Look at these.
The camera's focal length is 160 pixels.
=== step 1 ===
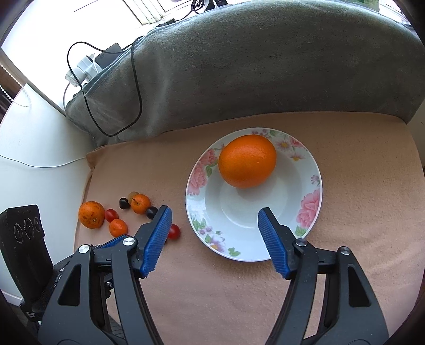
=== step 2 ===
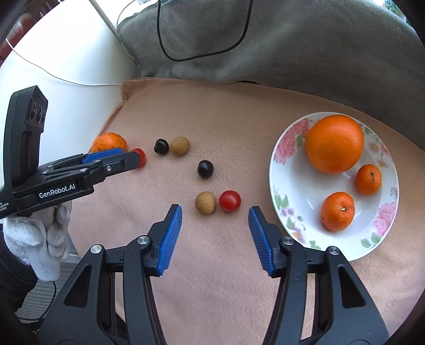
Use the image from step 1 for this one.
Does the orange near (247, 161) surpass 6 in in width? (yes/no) no
